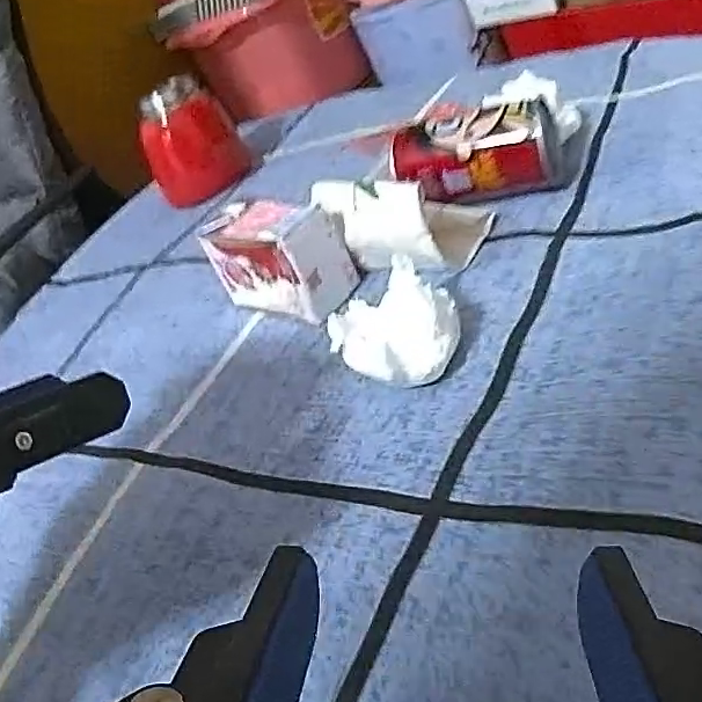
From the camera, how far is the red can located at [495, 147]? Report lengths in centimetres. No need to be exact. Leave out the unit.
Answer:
35
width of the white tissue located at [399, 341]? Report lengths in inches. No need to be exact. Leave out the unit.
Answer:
2
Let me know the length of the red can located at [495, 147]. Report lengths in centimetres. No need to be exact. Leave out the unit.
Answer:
9
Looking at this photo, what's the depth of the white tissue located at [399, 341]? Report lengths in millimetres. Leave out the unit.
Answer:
276
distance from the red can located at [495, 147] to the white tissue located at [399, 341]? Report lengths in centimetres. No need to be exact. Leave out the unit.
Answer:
14
